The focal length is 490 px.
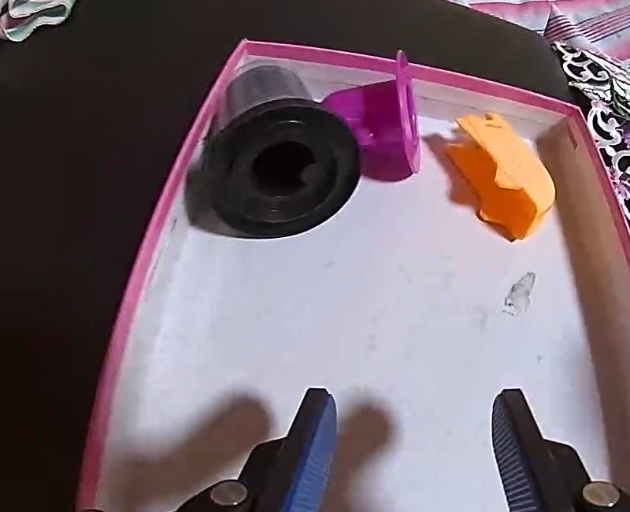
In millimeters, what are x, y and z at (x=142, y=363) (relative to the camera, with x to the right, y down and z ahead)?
(-59, 35, 152)

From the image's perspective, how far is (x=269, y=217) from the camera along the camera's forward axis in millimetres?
184

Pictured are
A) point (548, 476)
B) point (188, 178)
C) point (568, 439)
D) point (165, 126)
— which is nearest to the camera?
point (548, 476)

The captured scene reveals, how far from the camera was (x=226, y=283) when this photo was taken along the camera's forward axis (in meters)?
0.181

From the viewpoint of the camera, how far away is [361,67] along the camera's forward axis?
0.233 metres

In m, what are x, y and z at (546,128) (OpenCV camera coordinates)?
(0.127, -0.074, 0.242)

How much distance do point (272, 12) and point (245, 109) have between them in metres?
0.191

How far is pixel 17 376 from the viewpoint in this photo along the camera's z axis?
0.155 metres

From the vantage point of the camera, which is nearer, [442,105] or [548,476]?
[548,476]

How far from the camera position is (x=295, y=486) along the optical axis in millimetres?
83

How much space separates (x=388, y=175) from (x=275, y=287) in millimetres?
79

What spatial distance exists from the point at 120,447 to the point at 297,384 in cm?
6.4

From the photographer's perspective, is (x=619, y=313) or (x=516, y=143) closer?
(x=619, y=313)

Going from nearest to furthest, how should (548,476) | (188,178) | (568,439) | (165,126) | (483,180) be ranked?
1. (548,476)
2. (568,439)
3. (188,178)
4. (483,180)
5. (165,126)

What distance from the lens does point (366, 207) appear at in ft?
0.684

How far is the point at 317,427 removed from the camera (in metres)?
0.104

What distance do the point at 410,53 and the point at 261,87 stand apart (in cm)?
16.7

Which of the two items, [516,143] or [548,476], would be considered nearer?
[548,476]

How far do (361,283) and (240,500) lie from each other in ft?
0.384

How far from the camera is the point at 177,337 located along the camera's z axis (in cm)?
16.7

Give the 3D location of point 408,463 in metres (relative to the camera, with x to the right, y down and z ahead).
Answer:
(0.029, 0.068, 0.147)

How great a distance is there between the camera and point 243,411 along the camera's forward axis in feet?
0.504

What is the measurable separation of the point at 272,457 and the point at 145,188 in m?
0.154
